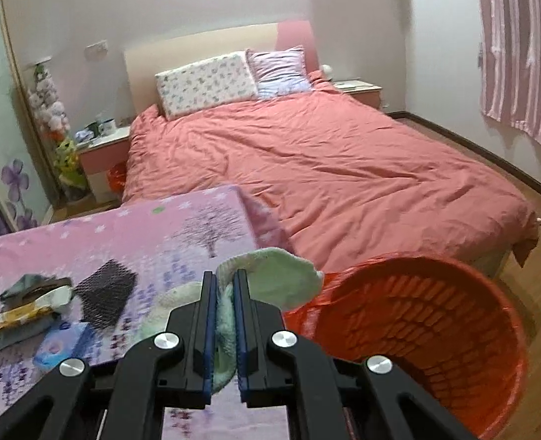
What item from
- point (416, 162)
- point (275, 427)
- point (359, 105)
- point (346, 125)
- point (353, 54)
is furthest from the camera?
point (353, 54)

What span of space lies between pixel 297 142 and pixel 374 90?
1328 mm

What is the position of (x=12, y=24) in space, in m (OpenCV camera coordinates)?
(-1.862, -1.468, 1.314)

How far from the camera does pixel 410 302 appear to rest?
0.414 metres

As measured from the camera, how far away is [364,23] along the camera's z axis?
227.3 centimetres

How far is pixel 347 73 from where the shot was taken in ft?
8.153

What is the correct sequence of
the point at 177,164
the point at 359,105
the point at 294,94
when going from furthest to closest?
the point at 294,94 → the point at 359,105 → the point at 177,164

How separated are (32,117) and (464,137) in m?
3.616

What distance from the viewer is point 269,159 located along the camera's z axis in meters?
1.270

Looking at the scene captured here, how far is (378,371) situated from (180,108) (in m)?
2.066

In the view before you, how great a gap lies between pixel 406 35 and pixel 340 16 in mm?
800

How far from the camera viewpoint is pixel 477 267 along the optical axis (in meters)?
0.910

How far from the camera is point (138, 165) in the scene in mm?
1384

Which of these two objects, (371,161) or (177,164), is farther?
(177,164)

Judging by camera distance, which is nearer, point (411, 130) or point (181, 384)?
point (181, 384)

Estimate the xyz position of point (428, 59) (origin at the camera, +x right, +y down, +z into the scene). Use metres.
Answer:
(1.549, -1.446, 2.331)

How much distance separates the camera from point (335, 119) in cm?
161.4

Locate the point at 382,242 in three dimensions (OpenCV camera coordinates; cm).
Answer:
(29.5, 6.1, 76.9)

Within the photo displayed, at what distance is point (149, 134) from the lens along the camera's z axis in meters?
1.618

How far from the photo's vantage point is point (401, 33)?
2.425 meters

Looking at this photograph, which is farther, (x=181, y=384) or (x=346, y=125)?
(x=346, y=125)

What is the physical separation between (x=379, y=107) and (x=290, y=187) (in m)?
1.749

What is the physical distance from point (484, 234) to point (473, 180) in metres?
0.283
